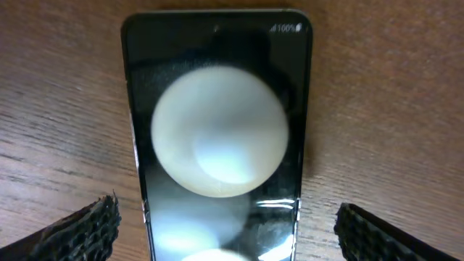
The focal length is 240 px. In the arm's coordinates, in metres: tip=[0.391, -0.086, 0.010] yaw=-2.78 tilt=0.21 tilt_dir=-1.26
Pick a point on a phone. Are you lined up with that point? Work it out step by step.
Phone: pixel (218, 61)
Where the gripper would land: (230, 197)
Gap right in the image ≈ -0.005 m
Gap up in the image ≈ 0.060 m
Image right, in the arm's axes = (cos(yaw), sin(yaw)) = (cos(-2.78), sin(-2.78)) = (-0.935, -0.354)
Image up, in the arm's axes = (-sin(yaw), cos(yaw)) = (0.354, -0.935)
Move = gap right * image right + gap up * image up = -0.005 * (-0.935, -0.354) + 0.060 * (0.354, -0.935) = (0.026, -0.054) m
Target = tip + move = (0.391, -0.086) + (0.026, -0.054) = (0.417, -0.140) m
Length of the move = sqrt(0.026^2 + (-0.054)^2) = 0.060 m
Lined up (within 0.02 m)? 0.060 >= 0.02, so no
